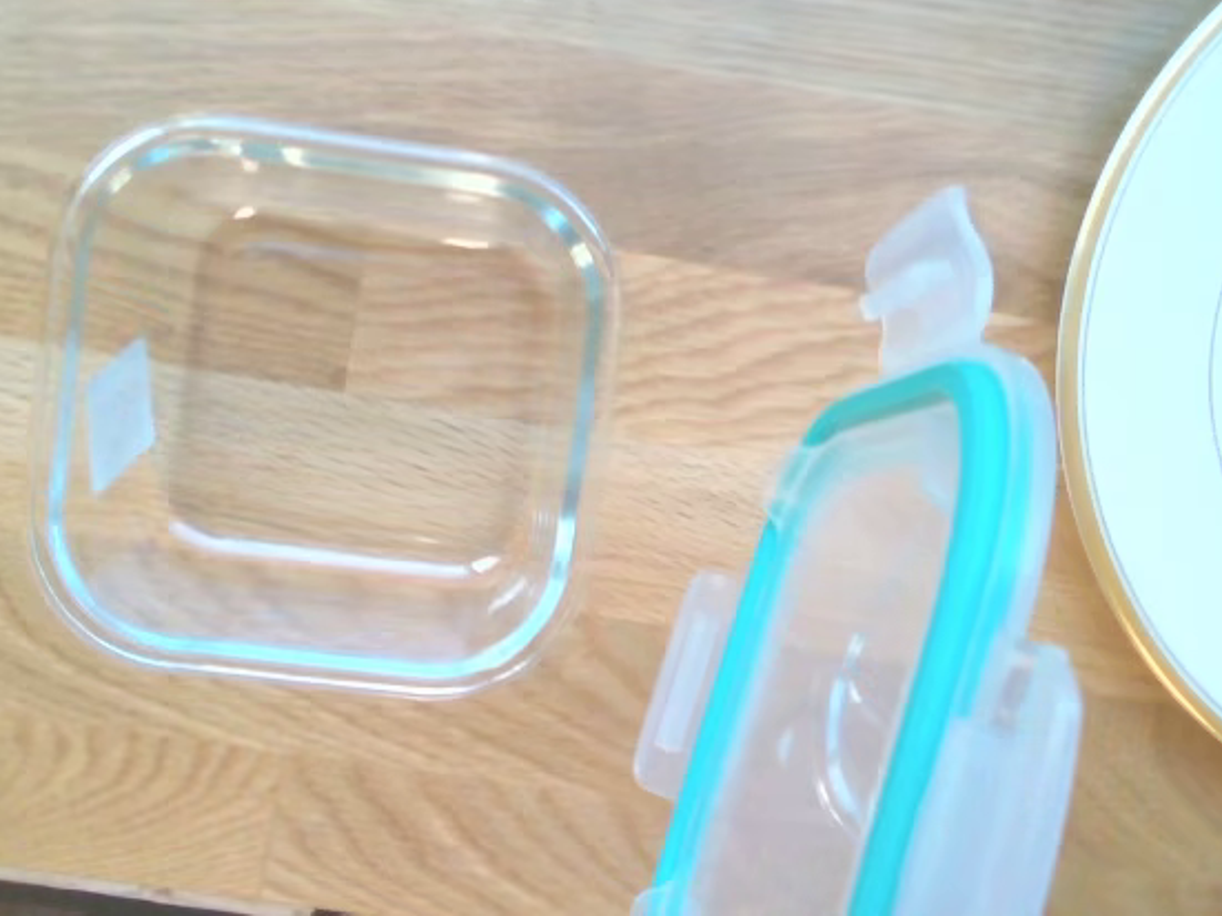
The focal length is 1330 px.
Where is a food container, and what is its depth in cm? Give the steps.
Position in the image: (318, 406)
Edges: (286, 679), (351, 137)
Size in the image = sqrt((351 - 286)^2 + (679 - 137)^2) = 546 px
Actual size ≈ 14.5 cm
Depth = focal length * actual size / size in the image = 1330 * 14.5 / 546 = 35.3 cm
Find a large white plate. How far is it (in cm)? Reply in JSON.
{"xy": [1216, 406], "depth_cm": 36.0}
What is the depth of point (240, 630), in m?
0.364
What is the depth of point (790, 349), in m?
0.367
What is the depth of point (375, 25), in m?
0.352
